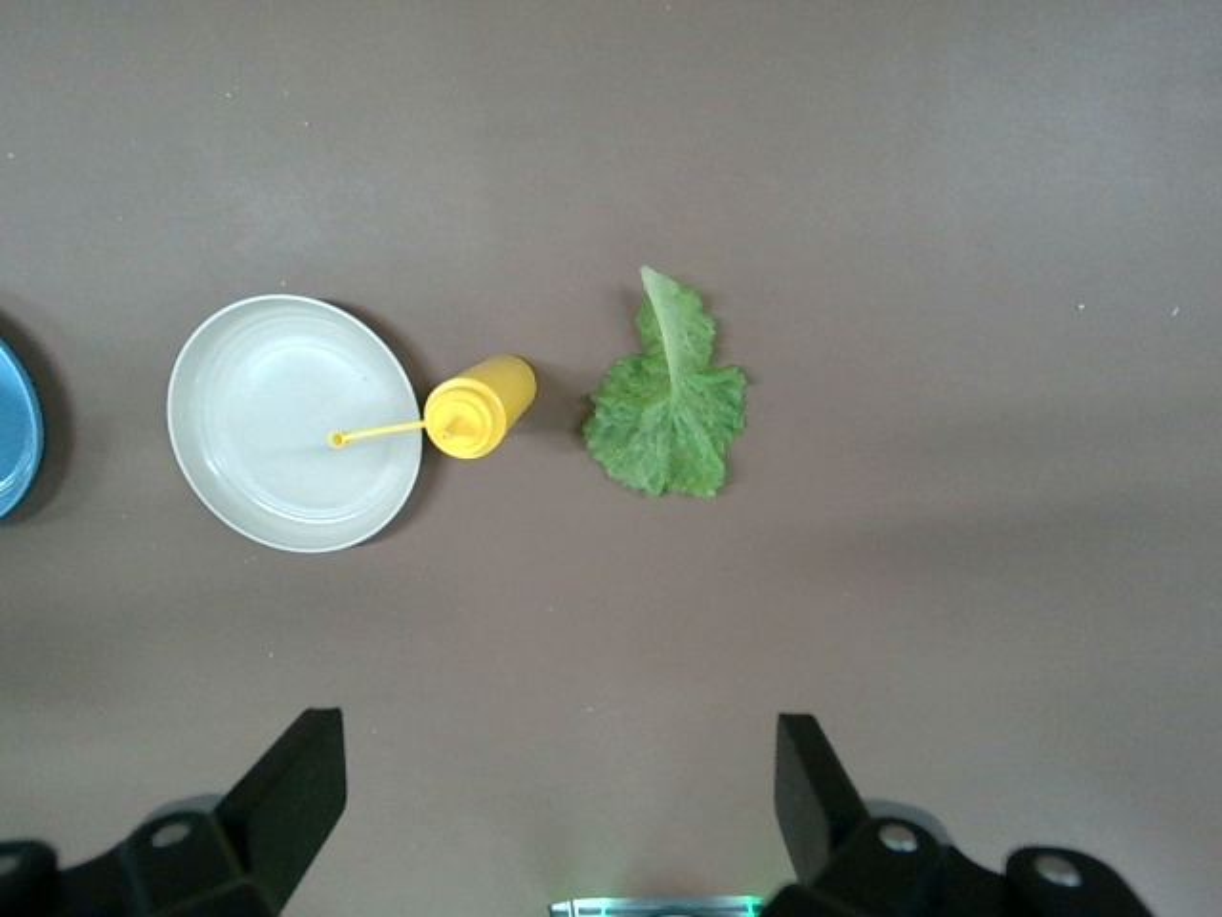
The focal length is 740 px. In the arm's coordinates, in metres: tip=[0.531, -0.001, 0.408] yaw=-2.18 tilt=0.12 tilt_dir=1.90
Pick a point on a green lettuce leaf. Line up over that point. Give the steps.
Green lettuce leaf: at (663, 421)
Going straight down, the gripper lands at: (634, 429)
Offset right in the image ≈ 0.021 m
Offset up in the image ≈ 0.006 m
Image right, in the arm's axes = (cos(yaw), sin(yaw)) = (cos(-2.18), sin(-2.18)) = (-0.572, -0.820)
Image up, in the arm's axes = (-sin(yaw), cos(yaw)) = (0.820, -0.572)
Move = offset right × image right + offset up × image up = 0.021 × (-0.572, -0.820) + 0.006 × (0.820, -0.572) = (-0.007, -0.021) m
Goal = tip + move = (0.531, -0.001) + (-0.007, -0.021) = (0.524, -0.022) m
Length of the move = √((-0.007)² + (-0.021)²) = 0.022 m
Lined up before moving (within 0.02 m)? 0.022 ≥ 0.02, so no
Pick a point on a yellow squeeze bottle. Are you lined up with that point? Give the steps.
Yellow squeeze bottle: at (472, 409)
Going straight down, the gripper lands at: (634, 429)
Offset right in the image ≈ -0.084 m
Offset up in the image ≈ 0.034 m
Image right, in the arm's axes = (cos(yaw), sin(yaw)) = (cos(-2.18), sin(-2.18)) = (-0.572, -0.820)
Image up, in the arm's axes = (-sin(yaw), cos(yaw)) = (0.820, -0.572)
Move = offset right × image right + offset up × image up = -0.084 × (-0.572, -0.820) + 0.034 × (0.820, -0.572) = (0.076, 0.049) m
Goal = tip + move = (0.531, -0.001) + (0.076, 0.049) = (0.607, 0.048) m
Length of the move = √(0.076² + 0.049²) = 0.090 m
Lined up (within 0.02 m)? 0.090 ≥ 0.02, so no
